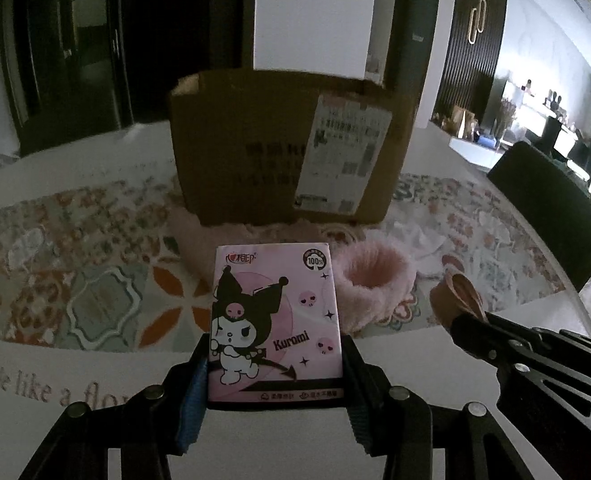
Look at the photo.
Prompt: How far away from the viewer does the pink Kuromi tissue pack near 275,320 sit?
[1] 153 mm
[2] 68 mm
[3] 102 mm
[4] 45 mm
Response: [3] 102 mm

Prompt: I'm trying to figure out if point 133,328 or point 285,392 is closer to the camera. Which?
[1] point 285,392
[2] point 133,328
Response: [1] point 285,392

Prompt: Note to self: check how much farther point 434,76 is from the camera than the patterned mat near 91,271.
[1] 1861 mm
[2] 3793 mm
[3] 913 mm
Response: [1] 1861 mm

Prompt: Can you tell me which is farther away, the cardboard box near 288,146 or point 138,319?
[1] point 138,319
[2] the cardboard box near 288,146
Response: [2] the cardboard box near 288,146

